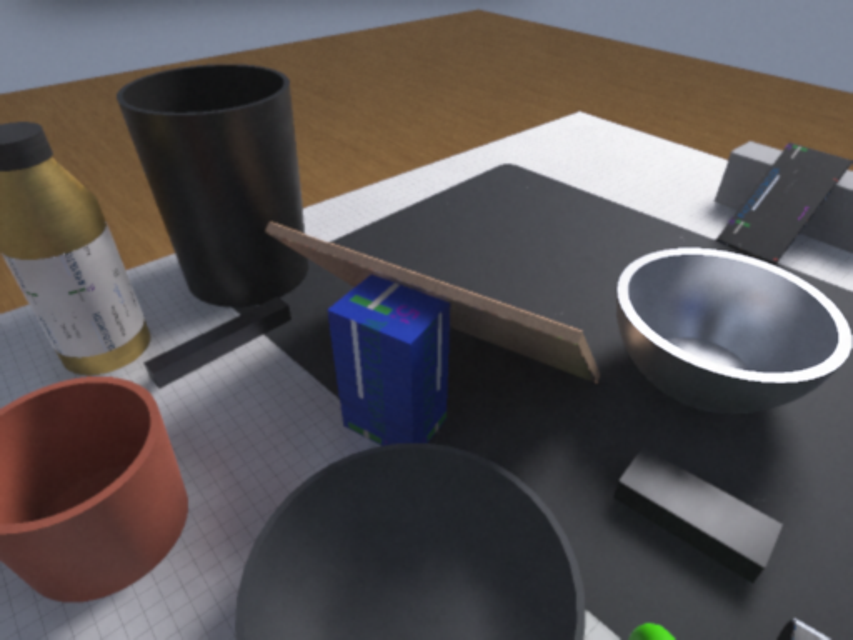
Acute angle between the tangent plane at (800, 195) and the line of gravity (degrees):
54
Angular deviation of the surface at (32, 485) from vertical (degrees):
3
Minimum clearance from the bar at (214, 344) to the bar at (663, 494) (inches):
9
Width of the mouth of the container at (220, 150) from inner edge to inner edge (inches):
4
